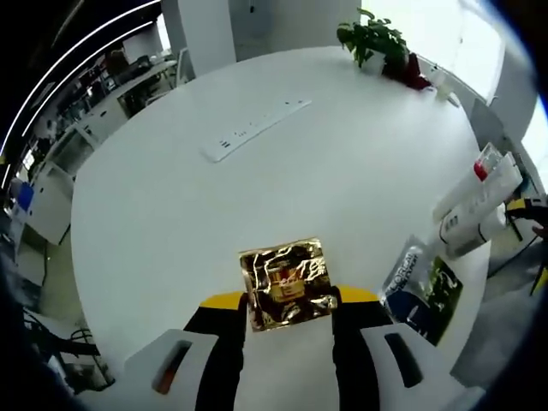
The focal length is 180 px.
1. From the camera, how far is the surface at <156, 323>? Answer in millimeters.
168 mm
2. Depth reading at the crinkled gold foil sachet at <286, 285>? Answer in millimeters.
115 mm
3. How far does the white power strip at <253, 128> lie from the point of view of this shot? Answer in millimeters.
352 mm
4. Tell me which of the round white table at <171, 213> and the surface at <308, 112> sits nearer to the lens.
The round white table at <171, 213>
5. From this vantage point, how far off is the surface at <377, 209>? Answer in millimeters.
242 mm
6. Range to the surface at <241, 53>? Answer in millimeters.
2284 mm
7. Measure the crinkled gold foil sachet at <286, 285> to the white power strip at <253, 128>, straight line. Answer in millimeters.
324 mm
